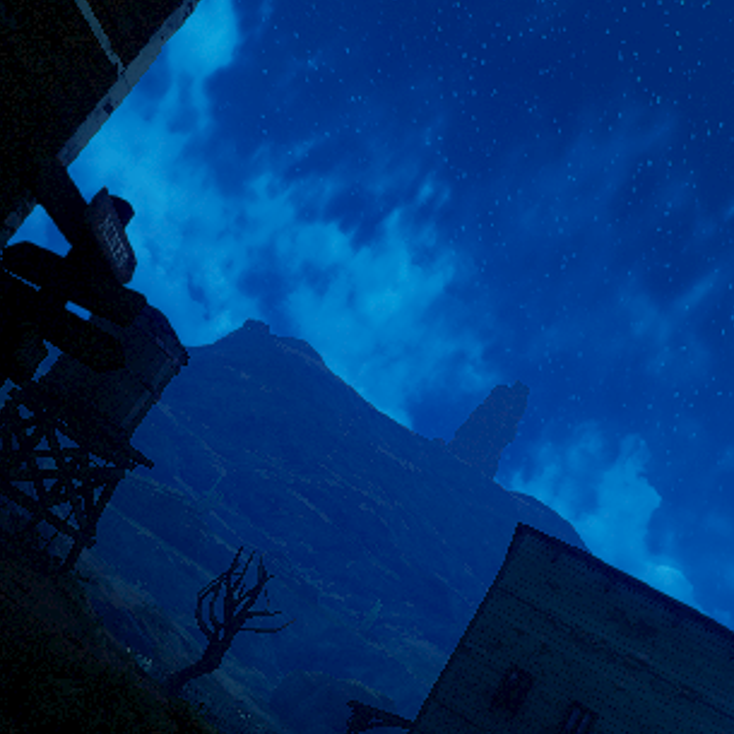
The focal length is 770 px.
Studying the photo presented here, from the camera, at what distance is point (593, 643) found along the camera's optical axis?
22.5 m

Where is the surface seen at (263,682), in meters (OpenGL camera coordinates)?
(-8.86, -26.79, -61.00)

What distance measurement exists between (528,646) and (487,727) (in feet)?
9.00

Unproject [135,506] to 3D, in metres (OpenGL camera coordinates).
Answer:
(-20.93, -12.84, -66.72)

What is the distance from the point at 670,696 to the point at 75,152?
21.6m

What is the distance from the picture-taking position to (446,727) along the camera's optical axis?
2163 centimetres

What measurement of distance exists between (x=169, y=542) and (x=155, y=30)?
66290 mm

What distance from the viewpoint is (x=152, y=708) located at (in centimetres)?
700

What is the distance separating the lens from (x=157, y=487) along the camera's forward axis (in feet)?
230

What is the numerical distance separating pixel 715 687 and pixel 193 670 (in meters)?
16.9

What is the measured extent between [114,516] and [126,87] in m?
58.7

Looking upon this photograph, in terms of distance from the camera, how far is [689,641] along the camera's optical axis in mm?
22377

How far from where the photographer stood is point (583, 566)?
23655 mm

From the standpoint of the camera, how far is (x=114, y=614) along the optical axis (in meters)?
34.7

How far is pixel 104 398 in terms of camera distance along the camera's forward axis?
1752 cm

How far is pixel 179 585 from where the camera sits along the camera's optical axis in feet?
208

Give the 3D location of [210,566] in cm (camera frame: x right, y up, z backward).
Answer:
(-1624, -2081, -7571)
